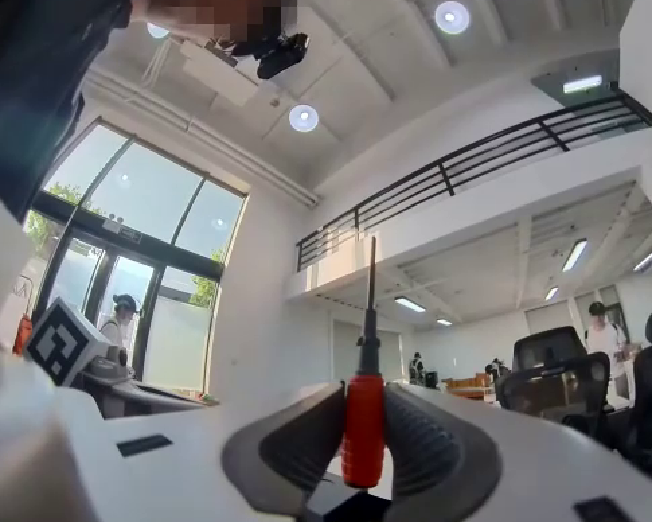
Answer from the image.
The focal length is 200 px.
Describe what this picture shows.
A gripper holds a red-handled tool upright over a white surface in a bright, high-ceilinged room with tall windows, a railed balcony, office chairs and a few people in the background.

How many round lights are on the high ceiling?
Three round lights.

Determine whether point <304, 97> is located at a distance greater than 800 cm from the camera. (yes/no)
no

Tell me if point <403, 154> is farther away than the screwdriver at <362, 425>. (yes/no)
yes

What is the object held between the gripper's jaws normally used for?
It is used for turning screws to tighten or loosen them.

